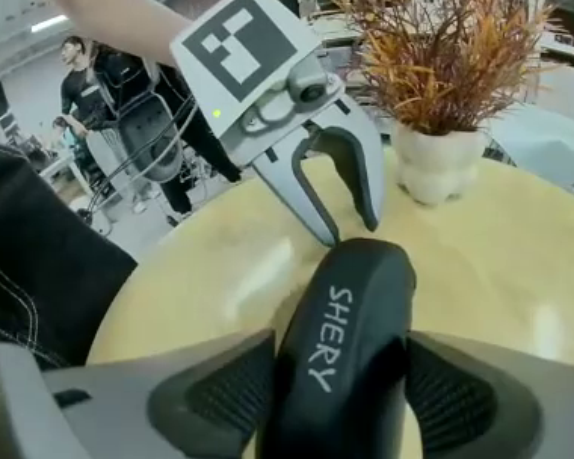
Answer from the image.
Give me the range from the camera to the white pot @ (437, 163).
Approx. 18.1 cm.
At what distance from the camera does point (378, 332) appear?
Approx. 10.3 cm.
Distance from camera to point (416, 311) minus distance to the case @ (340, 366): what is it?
Approx. 5.0 cm.
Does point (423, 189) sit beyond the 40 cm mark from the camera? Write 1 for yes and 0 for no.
0
